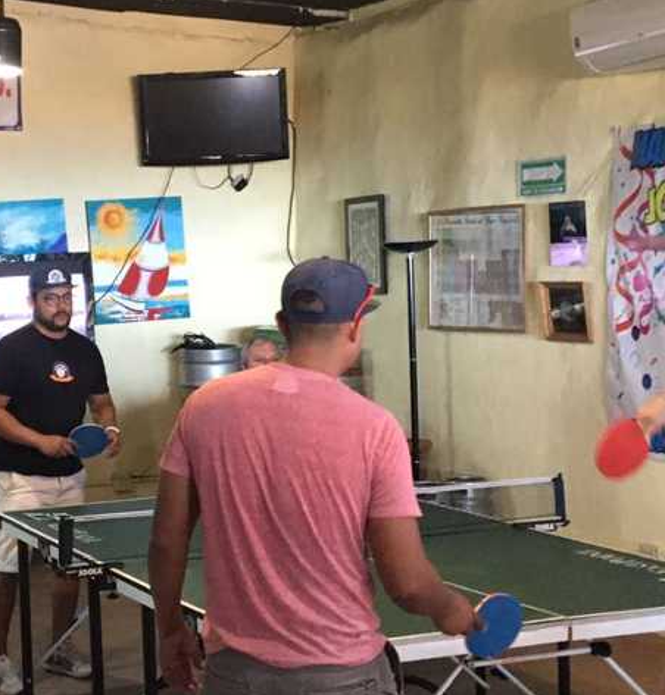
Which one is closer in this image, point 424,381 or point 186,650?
point 186,650

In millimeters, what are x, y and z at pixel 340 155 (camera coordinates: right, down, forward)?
(42, -1117, 9157)

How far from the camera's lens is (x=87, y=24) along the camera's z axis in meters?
9.04

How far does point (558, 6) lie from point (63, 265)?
10.4 feet

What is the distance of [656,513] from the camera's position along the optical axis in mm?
6672

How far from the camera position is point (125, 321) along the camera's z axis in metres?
9.12

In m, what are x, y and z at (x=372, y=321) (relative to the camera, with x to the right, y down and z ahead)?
(0.23, -0.15, 8.95)

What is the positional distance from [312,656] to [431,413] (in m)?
5.70

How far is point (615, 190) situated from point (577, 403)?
101 centimetres

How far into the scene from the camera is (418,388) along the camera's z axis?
854 cm

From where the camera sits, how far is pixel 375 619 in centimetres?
281

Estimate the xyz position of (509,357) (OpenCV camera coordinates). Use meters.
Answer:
(0.88, 0.06, 7.72)

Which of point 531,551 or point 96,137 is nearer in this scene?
point 531,551

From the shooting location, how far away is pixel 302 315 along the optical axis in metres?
2.79

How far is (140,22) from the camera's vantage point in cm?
914

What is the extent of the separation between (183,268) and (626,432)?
5.42 meters

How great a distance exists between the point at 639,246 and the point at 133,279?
3473 millimetres

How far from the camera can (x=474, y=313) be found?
26.1 ft

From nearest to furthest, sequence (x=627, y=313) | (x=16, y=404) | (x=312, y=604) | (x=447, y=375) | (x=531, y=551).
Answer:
(x=312, y=604) → (x=531, y=551) → (x=16, y=404) → (x=627, y=313) → (x=447, y=375)

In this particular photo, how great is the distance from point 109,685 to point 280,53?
4.85 meters

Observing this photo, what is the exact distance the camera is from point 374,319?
8942 millimetres

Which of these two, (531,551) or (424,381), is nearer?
(531,551)

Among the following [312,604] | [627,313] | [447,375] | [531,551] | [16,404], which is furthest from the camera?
[447,375]
